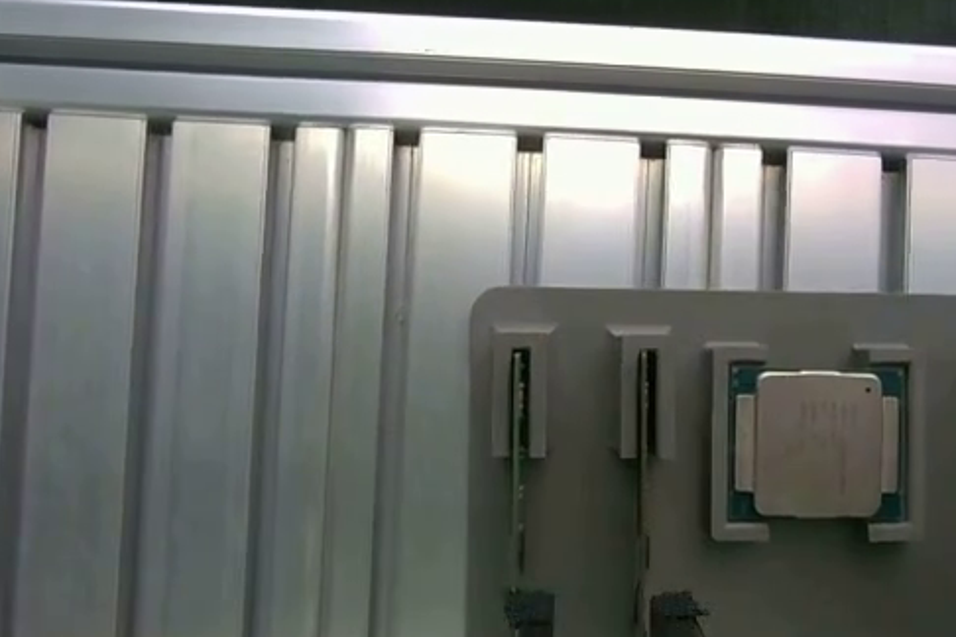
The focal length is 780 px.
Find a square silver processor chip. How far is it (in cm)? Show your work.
Position in the image: (819, 445)
Opposite edges: (818, 372), (818, 518)
Apparent span = 518 - 372 = 146 px
Real span ≈ 4.3 cm
Depth = focal length * real span / apparent span = 780 * 4.3 / 146 = 23.0 cm
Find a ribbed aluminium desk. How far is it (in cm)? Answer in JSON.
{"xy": [193, 437], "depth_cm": 24.3}
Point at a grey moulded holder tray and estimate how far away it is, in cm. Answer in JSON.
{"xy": [569, 335], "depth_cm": 24.2}
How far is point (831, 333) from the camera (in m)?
0.244
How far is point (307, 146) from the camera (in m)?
0.248
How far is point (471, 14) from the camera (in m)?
1.110
